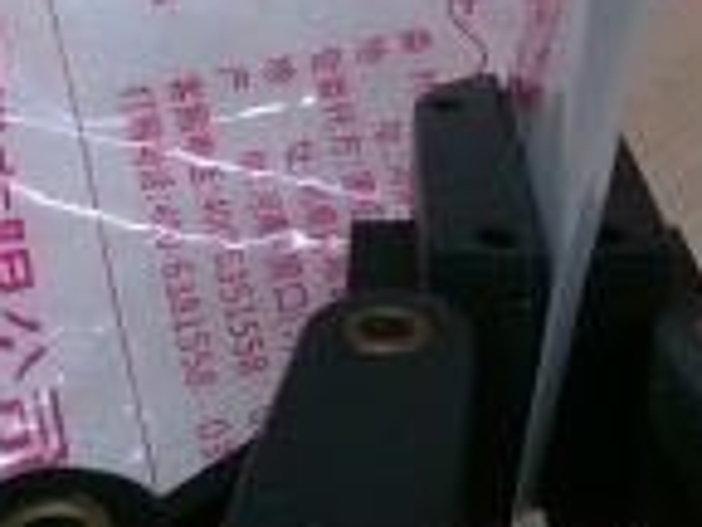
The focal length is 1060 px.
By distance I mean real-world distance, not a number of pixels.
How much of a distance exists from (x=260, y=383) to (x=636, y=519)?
38mm

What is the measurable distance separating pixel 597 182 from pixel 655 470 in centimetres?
2.2

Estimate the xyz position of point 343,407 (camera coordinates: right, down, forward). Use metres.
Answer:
(0.000, 0.009, 0.067)

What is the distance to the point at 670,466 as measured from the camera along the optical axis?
0.074m

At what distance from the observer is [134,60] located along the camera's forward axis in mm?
109

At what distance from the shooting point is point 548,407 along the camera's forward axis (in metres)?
0.082

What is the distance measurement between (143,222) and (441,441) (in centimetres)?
5.3

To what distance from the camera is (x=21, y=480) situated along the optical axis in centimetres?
6.5

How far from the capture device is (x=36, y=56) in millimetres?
108

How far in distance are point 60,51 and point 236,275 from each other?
29 millimetres

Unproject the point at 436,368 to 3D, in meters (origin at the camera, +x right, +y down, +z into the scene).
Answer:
(0.006, 0.007, 0.071)

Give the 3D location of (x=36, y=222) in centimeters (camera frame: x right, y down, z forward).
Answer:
(-3.1, -0.4, 10.7)

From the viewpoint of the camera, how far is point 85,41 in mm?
109

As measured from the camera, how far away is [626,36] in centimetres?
7.9

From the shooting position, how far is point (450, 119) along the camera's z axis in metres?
0.096

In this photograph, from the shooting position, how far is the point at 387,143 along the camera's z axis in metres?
0.099
